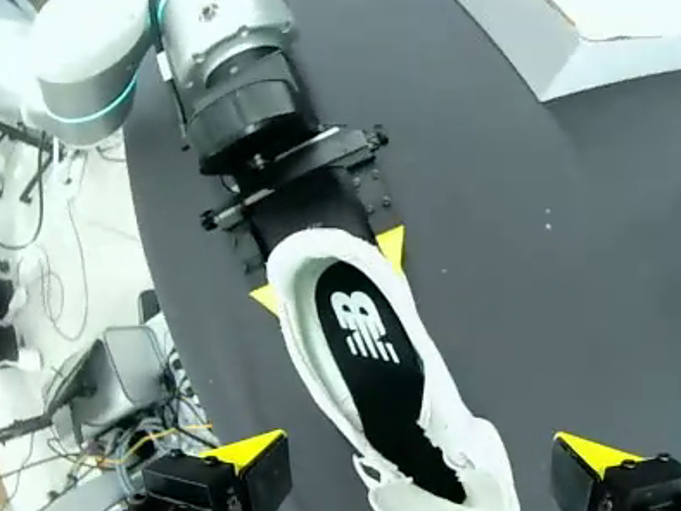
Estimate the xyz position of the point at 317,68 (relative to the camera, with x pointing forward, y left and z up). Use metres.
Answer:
(0.340, 0.033, 0.191)

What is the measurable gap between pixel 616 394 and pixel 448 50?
374mm

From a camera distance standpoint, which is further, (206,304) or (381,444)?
(206,304)

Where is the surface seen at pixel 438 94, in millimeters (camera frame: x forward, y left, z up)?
(314, -83, 155)

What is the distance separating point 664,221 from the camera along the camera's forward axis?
0.257 m

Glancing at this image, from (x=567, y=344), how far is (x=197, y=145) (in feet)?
1.016

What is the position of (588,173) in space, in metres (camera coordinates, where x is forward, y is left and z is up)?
(0.279, -0.223, 0.086)

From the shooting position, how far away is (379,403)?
9.58 inches

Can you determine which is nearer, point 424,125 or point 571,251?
point 571,251

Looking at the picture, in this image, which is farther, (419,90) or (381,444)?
(419,90)

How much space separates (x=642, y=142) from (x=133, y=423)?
1250 mm

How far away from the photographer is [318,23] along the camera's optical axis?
352mm

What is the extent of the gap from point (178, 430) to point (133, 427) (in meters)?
0.146

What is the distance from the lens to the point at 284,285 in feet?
0.666

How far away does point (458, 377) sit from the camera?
27.1 centimetres

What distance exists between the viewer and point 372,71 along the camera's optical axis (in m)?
0.329

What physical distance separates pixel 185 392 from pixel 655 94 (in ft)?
3.892

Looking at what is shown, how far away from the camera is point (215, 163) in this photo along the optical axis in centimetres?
19.3

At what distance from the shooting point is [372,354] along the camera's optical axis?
0.805 feet

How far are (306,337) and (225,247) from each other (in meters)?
0.133

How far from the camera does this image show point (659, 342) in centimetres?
24.0
